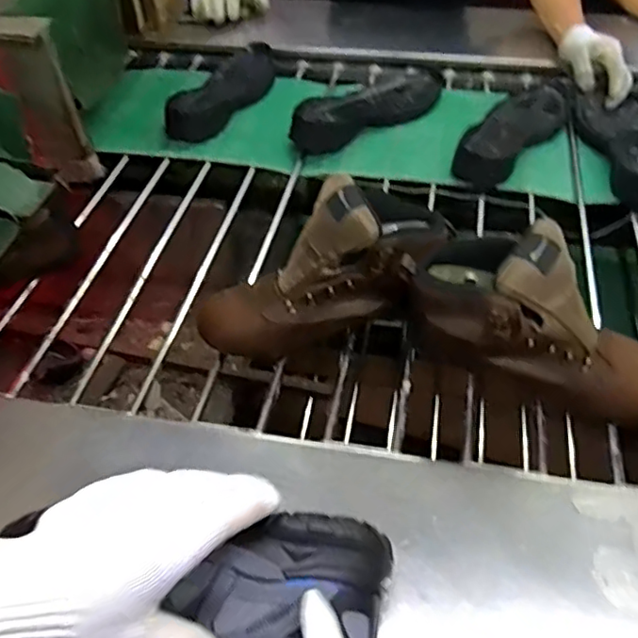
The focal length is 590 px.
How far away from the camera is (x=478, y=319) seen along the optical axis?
21.88 inches

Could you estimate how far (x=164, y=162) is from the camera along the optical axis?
920 millimetres

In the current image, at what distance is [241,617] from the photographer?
0.399 m

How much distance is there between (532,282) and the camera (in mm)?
536

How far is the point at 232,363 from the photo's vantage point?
3.053 feet

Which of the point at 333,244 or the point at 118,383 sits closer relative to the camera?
the point at 333,244

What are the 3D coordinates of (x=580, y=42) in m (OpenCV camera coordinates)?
(0.427, -0.452, 0.955)

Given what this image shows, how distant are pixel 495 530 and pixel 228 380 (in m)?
0.507

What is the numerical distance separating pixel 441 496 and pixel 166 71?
3.096ft

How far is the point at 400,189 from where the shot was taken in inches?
34.66

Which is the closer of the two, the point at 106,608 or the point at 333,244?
the point at 106,608

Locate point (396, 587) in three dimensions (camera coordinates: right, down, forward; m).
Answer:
(0.063, 0.220, 0.490)

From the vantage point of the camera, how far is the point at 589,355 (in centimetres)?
56.2

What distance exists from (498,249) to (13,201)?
0.532 metres

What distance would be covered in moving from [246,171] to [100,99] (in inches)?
12.40

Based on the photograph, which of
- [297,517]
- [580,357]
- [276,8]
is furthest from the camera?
[276,8]

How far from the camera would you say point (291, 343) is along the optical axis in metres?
0.665

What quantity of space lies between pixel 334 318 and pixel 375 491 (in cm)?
19.4

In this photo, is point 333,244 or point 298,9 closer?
point 333,244

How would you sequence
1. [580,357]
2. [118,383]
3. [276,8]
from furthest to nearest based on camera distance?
[276,8] > [118,383] > [580,357]

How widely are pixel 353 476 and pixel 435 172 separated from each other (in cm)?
52.5

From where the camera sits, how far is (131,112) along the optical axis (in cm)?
102.7

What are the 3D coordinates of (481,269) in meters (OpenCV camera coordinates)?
(0.160, -0.049, 0.581)
